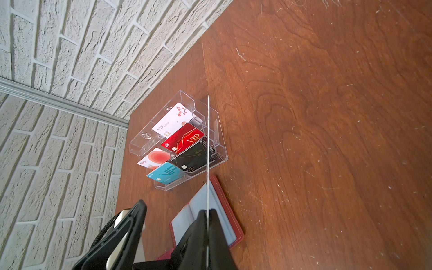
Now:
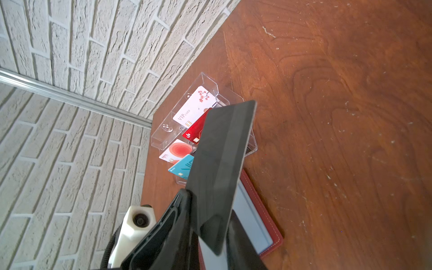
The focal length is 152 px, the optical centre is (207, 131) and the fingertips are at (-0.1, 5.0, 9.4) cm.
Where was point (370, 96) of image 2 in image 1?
[307, 125]
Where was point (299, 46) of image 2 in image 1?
[263, 73]
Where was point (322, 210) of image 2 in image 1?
[272, 211]
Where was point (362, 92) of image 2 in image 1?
[303, 121]
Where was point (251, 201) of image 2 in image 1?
[220, 204]
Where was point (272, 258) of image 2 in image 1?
[236, 251]
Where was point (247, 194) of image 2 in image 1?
[218, 198]
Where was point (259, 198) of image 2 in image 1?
[227, 201]
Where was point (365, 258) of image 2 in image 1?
[297, 245]
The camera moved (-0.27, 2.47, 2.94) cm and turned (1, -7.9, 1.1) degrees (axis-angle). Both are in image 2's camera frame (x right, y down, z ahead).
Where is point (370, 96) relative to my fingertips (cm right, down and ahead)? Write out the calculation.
Match in image 1: (307, 125)
Lens distortion: small
With the camera's turn undone = (307, 125) rotated by (-1, 7.9, -1.1) degrees = (340, 125)
Parallax in x = 340 − 370 = -30 px
Pixels from centre = 340 − 207 = 133 px
Depth = (focal length × move right − pixels from centre × move ahead) / parallax = (152 × (-0.27) − 133 × 2.94) / (-30) = (-41.04 − 391.02) / (-30) = -432.06 / (-30) = 14.4 cm
Right of the camera ≈ 15.5 cm
Down from the camera ≈ -3.1 cm
From the fingertips = (right, down, depth) − fingertips = (15.5, -3.1, 14.4) − (-0.1, 5.0, 9.4) = (15.6, -8.1, 5.0) cm
Between the fingers? no
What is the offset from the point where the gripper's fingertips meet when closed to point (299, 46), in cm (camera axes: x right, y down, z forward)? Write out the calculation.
Match in image 1: (263, 73)
Lens distortion: small
With the camera's turn undone = (263, 73) rotated by (-1, 7.9, -1.1) degrees = (287, 71)
Parallax in y = 71 − 46 = 25 px
Pixels from centre = 71 − 131 = -60 px
Depth = (focal length × move down − pixels from centre × move ahead) / parallax = (152 × 2.47 − (-60) × 2.94) / 25 = (375.44 − (-176.4)) / 25 = 551.84 / 25 = 22.1 cm
Right of the camera ≈ 13.5 cm
Down from the camera ≈ -11.7 cm
From the fingertips = (right, down, depth) − fingertips = (13.5, -11.7, 22.1) − (-0.1, 5.0, 9.4) = (13.6, -16.7, 12.7) cm
Between the fingers? no
